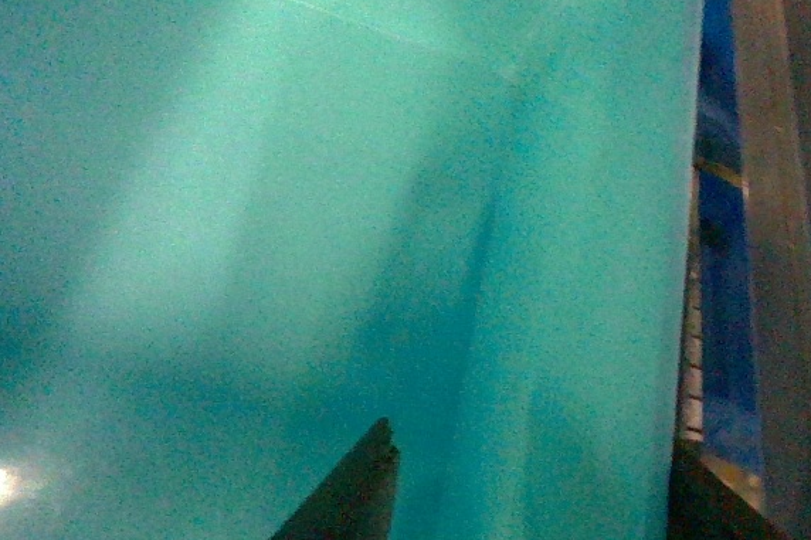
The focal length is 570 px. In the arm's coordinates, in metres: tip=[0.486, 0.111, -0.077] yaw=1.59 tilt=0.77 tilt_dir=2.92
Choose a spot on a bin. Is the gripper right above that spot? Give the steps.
Bin: pixel (285, 237)
Where the gripper would land: (515, 431)
Gap right in the picture ≈ -0.047 m
Gap up in the picture ≈ 0.051 m
Picture right, in the arm's axes = (cos(yaw), sin(yaw)) = (cos(1.59), sin(1.59)) = (-0.019, 1.000)
Picture up, in the arm's axes = (-sin(yaw), cos(yaw)) = (-1.000, -0.019)
Move = gap right · picture right + gap up · picture up = -0.047 · (-0.019, 1.000) + 0.051 · (-1.000, -0.019) = (-0.050, -0.048) m
Goal = tip + move = (0.486, 0.111) + (-0.050, -0.048) = (0.436, 0.063) m
Distance to move = √((-0.050)² + (-0.048)²) = 0.069 m
Lined up (within 0.02 m)? 0.069 ≥ 0.02, so no
